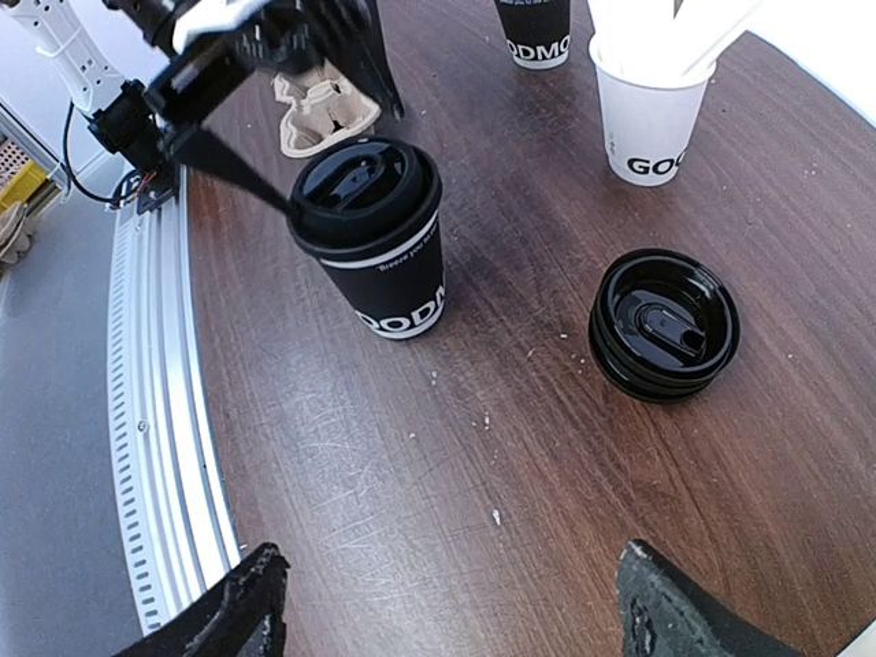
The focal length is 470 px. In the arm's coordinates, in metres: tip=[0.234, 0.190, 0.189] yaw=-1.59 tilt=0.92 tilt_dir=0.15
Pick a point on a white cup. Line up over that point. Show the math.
White cup: at (649, 115)
Going straight down, the gripper lands at: (520, 559)
Error right in the image ≈ 0.119 m
Error up in the image ≈ 0.252 m
Image right, in the arm's axes = (cos(yaw), sin(yaw)) = (cos(-1.59), sin(-1.59)) = (-0.019, -1.000)
Image up, in the arm's axes = (-sin(yaw), cos(yaw)) = (1.000, -0.019)
Move = error right * image right + error up * image up = 0.119 * (-0.019, -1.000) + 0.252 * (1.000, -0.019) = (0.250, -0.124) m
Goal = tip + move = (0.234, 0.190) + (0.250, -0.124) = (0.484, 0.066) m
Distance to move = sqrt(0.250^2 + (-0.124)^2) = 0.279 m
Lined up already (within 0.02 m)? 0.279 >= 0.02, so no
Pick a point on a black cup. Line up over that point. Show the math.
Black cup: at (366, 199)
Going straight down, the gripper lands at: (520, 559)
Error right in the image ≈ -0.054 m
Error up in the image ≈ 0.173 m
Image right, in the arm's axes = (cos(yaw), sin(yaw)) = (cos(-1.59), sin(-1.59)) = (-0.019, -1.000)
Image up, in the arm's axes = (-sin(yaw), cos(yaw)) = (1.000, -0.019)
Move = error right * image right + error up * image up = -0.054 * (-0.019, -1.000) + 0.173 * (1.000, -0.019) = (0.174, 0.051) m
Goal = tip + move = (0.234, 0.190) + (0.174, 0.051) = (0.408, 0.241) m
Distance to move = sqrt(0.174^2 + 0.051^2) = 0.181 m
Lined up already (within 0.02 m)? 0.181 >= 0.02, so no
